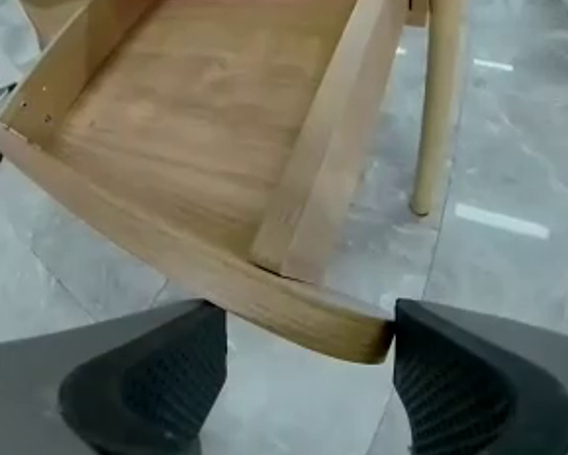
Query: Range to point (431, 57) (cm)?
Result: approximately 25.1 cm
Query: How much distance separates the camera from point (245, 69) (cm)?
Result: approximately 22.3 cm
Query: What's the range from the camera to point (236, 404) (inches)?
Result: approximately 16.3 in
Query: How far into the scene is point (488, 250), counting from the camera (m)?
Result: approximately 0.415 m
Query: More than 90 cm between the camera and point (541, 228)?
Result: no
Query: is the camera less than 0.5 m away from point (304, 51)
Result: yes
